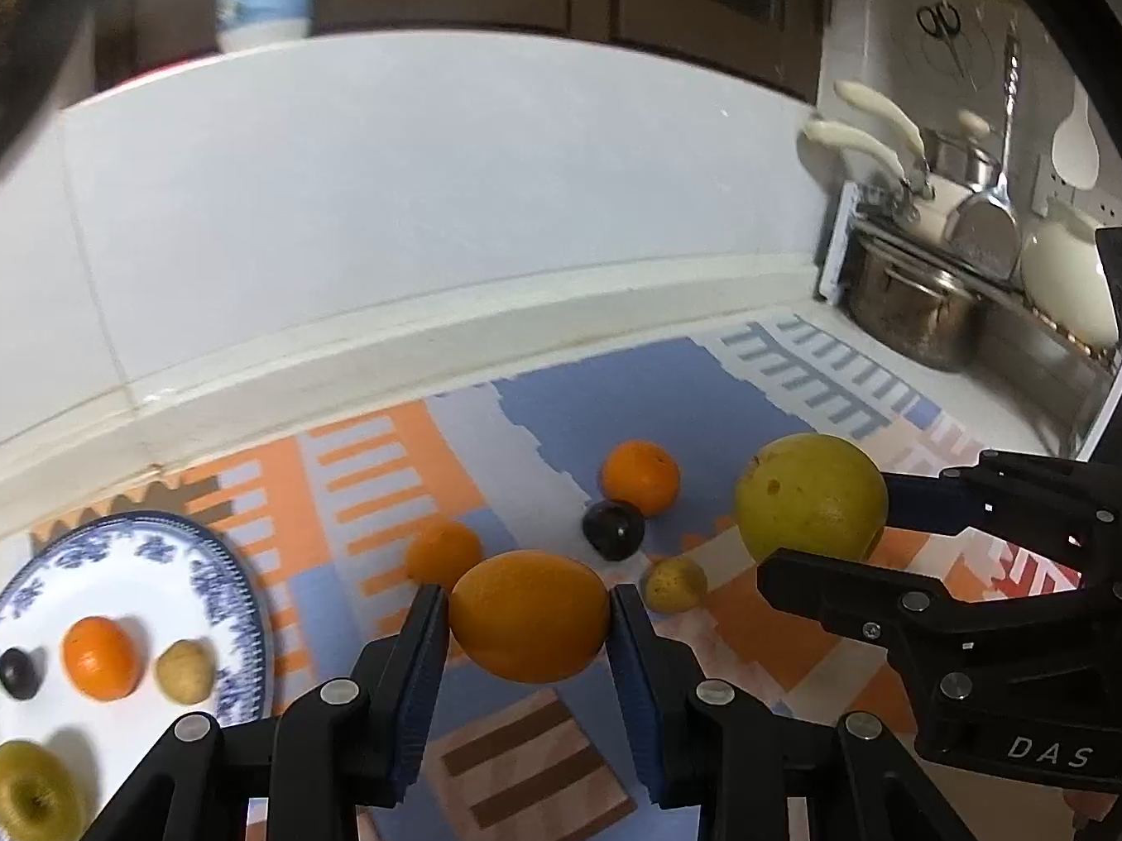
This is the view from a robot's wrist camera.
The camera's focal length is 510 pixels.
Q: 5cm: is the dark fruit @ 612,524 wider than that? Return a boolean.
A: false
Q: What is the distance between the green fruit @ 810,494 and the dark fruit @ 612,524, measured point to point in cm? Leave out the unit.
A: 11.2
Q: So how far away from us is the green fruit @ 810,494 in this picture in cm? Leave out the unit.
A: 12.7
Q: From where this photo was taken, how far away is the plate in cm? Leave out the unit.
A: 21.0
